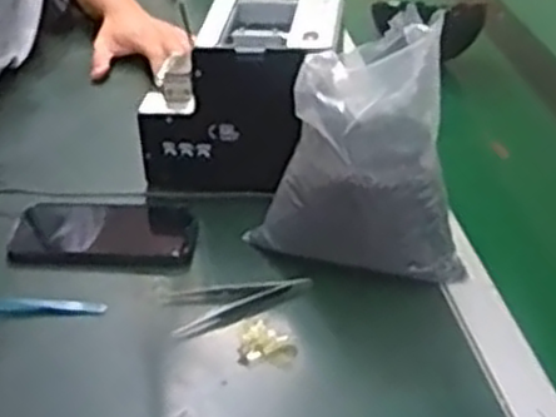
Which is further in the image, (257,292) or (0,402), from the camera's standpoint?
(257,292)

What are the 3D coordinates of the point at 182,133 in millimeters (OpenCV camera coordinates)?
(-90, -69, 846)

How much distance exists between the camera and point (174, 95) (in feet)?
2.804

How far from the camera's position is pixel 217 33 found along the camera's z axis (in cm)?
83.7

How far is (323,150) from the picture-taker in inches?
28.34

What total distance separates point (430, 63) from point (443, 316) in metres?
0.199

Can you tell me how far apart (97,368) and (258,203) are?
24.8 cm

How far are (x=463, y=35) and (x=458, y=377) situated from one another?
0.527 metres

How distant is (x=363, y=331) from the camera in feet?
2.335

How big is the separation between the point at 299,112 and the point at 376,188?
8.9 cm

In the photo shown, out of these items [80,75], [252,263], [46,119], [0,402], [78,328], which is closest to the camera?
[0,402]

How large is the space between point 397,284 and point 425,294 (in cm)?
2.5

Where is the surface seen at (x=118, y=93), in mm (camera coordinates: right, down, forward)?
(-189, -134, 1062)

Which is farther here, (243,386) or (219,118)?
(219,118)

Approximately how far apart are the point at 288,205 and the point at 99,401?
23.2cm

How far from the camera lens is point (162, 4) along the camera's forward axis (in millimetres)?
1430

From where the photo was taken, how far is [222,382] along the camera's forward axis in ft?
2.130

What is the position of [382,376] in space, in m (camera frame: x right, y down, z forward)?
(0.079, 0.127, 0.668)

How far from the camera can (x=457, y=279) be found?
2.458 ft

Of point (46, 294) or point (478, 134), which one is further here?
point (478, 134)

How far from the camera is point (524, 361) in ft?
2.251

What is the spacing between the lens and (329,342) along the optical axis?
69.6 cm

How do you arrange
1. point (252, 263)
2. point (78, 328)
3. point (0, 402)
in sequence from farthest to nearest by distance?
point (252, 263), point (78, 328), point (0, 402)
